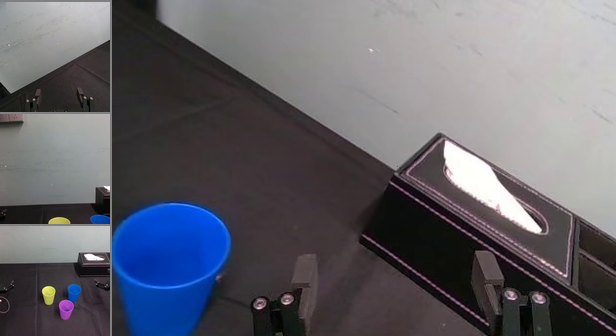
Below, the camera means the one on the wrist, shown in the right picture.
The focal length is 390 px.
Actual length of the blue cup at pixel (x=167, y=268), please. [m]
~0.087 metres

